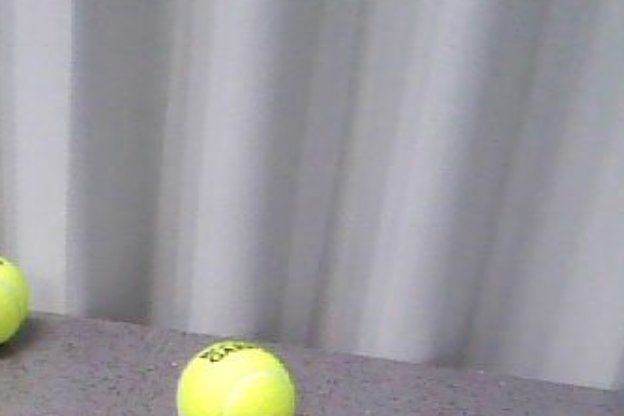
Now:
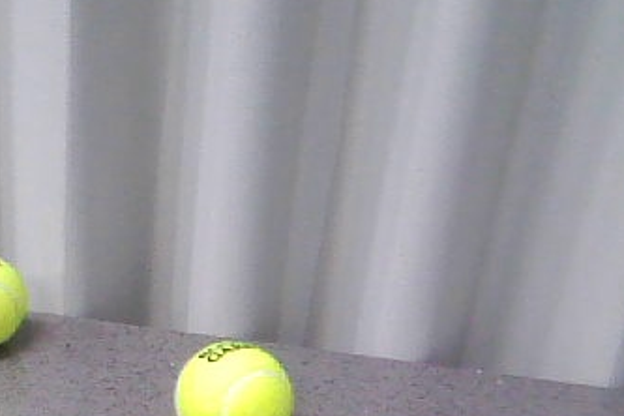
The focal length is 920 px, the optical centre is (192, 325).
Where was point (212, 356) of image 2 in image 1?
[214, 357]
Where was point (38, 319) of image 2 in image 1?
[40, 318]
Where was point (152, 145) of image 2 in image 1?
[155, 144]
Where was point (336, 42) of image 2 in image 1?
[340, 42]
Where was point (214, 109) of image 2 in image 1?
[217, 109]
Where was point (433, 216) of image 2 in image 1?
[436, 217]
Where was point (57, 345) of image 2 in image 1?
[58, 344]
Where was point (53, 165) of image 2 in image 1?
[55, 164]
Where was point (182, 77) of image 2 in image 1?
[185, 77]
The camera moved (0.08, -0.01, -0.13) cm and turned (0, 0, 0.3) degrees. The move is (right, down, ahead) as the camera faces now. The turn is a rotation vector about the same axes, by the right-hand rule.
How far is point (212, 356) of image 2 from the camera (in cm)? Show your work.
In image 1: (214, 357)
Lens distortion: small
Without the rotation = (214, 357) rotated by (0, 0, -0.3) degrees = (214, 357)
Shift in x = 214 - 212 = 2 px, too small to triangulate
Depth by eye ≈ 51.8 cm
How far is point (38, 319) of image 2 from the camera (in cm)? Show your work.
In image 1: (40, 318)
Lens distortion: small
Without the rotation = (40, 318) rotated by (0, 0, -0.3) degrees = (40, 319)
Shift in x = 40 - 38 = 2 px, too small to triangulate
Depth by eye ≈ 67.9 cm
